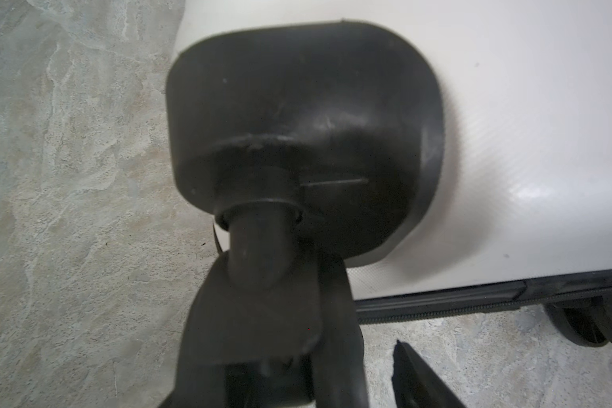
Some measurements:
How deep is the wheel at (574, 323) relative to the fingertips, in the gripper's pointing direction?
114 mm
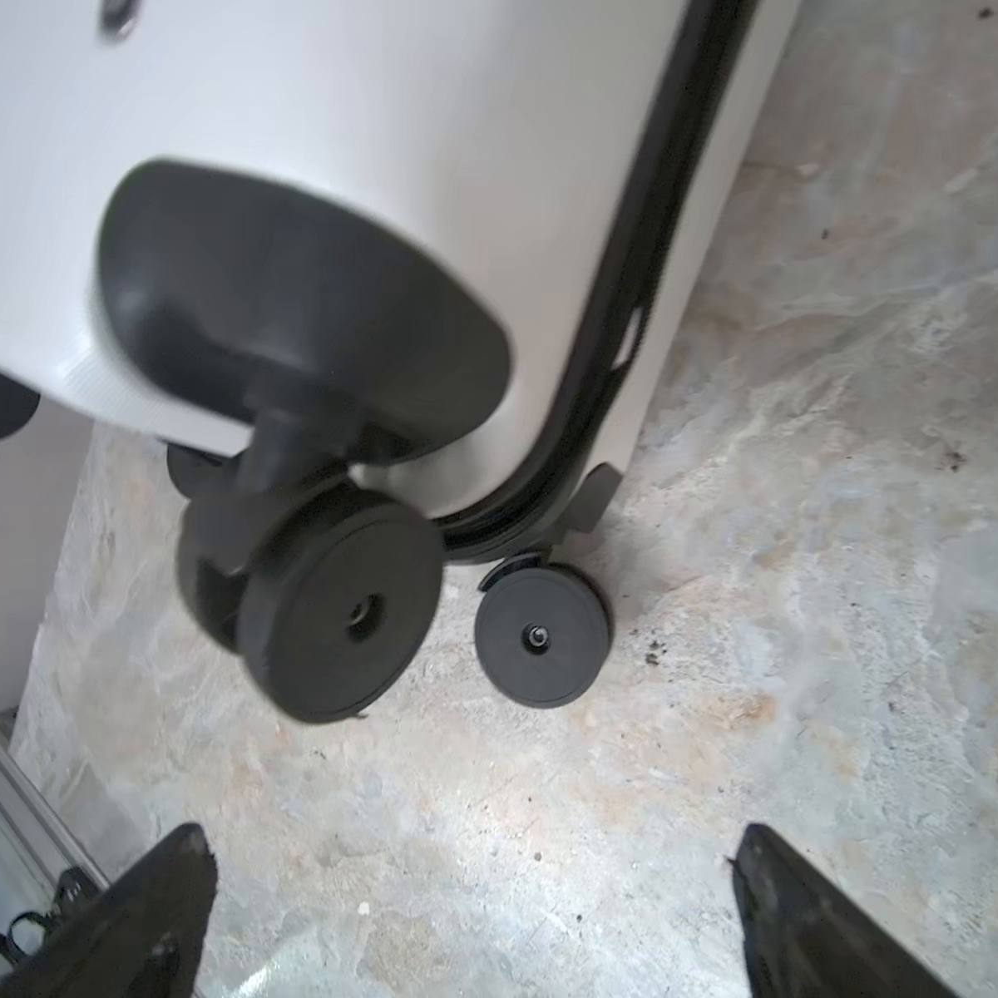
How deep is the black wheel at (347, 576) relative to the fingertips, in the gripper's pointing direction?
49 mm
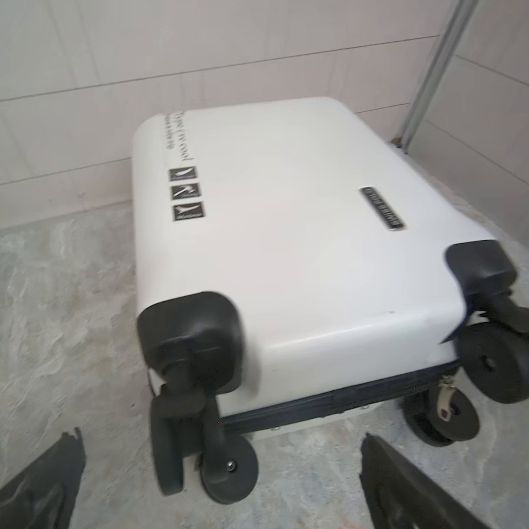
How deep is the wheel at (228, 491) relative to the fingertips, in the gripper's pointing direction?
123 mm
